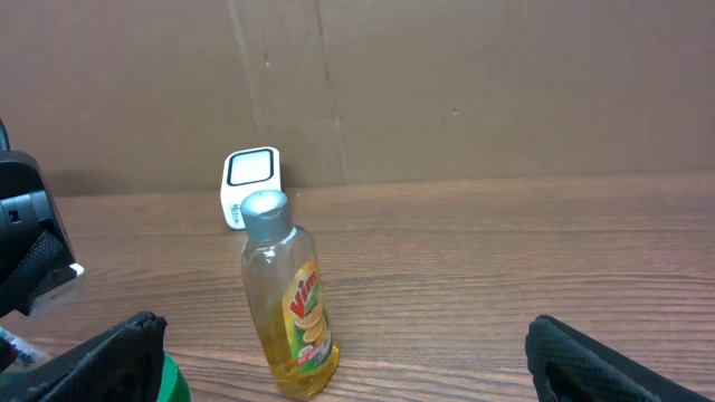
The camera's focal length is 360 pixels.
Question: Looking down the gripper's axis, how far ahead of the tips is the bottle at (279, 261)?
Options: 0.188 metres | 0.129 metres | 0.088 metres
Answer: 0.129 metres

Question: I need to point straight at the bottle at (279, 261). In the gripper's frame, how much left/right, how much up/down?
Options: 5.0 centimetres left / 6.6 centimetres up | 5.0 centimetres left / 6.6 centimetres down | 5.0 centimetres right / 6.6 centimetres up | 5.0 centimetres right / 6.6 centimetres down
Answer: 5.0 centimetres left / 6.6 centimetres down

